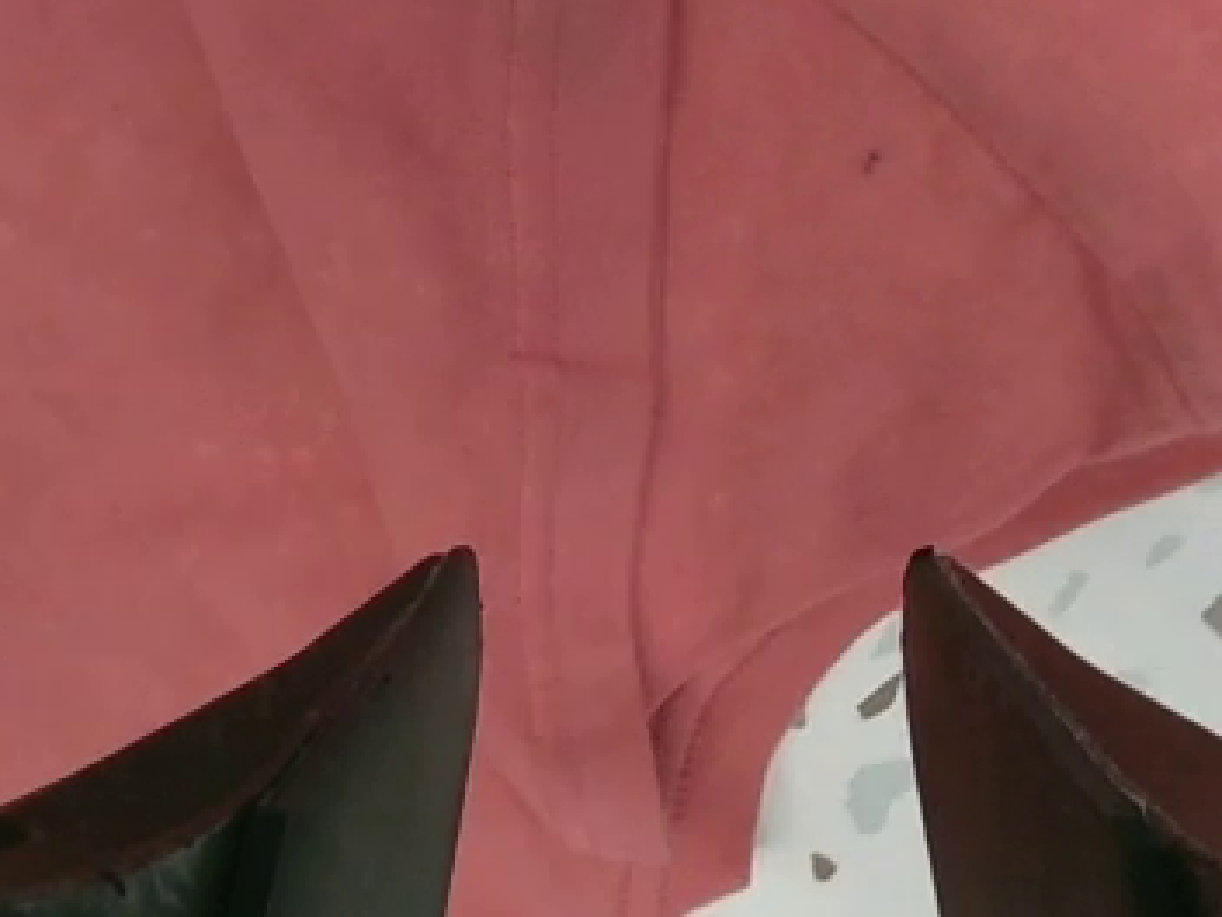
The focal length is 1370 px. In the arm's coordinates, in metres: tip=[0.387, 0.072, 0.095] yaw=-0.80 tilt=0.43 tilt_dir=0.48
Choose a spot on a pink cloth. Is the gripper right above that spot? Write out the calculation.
Pink cloth: pixel (709, 85)
Spot straight below the gripper: (627, 293)
Offset right in the image ~ 0.014 m
Offset up in the image ~ 0.034 m
Image right, in the arm's axes = (cos(yaw), sin(yaw)) = (cos(-0.80), sin(-0.80)) = (0.697, -0.717)
Image up, in the arm's axes = (-sin(yaw), cos(yaw)) = (0.717, 0.697)
Move = offset right * image right + offset up * image up = 0.014 * (0.697, -0.717) + 0.034 * (0.717, 0.697) = (0.034, 0.014) m
Target = tip + move = (0.387, 0.072) + (0.034, 0.014) = (0.421, 0.086) m
Distance to move = sqrt(0.034**2 + 0.014**2) = 0.037 m
Lined up (within 0.02 m)? 0.037 >= 0.02, so no
